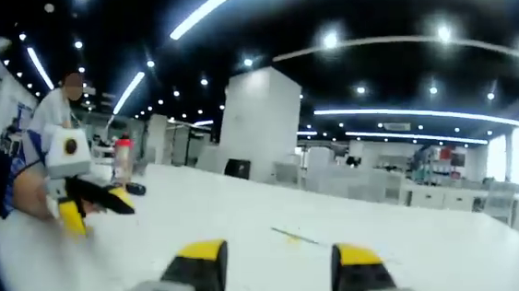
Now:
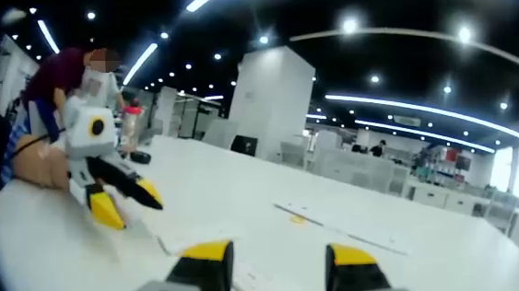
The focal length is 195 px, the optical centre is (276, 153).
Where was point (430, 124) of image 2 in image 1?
[420, 127]
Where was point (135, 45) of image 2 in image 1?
[122, 74]
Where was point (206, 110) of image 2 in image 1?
[197, 135]
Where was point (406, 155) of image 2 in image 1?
[399, 160]
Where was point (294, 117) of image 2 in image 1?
[285, 136]
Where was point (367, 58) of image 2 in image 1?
[352, 70]
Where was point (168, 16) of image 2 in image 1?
[153, 44]
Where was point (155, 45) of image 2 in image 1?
[142, 74]
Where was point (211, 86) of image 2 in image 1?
[200, 111]
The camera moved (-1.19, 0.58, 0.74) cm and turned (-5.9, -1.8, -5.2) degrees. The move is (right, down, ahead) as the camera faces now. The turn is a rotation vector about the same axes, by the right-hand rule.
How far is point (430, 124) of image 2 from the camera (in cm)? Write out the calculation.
In image 1: (420, 127)
Lens distortion: too large to triangulate
Depth ≈ 446.4 cm
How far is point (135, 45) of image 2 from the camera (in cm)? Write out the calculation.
In image 1: (122, 74)
Lens distortion: too large to triangulate
Depth ≈ 307.3 cm
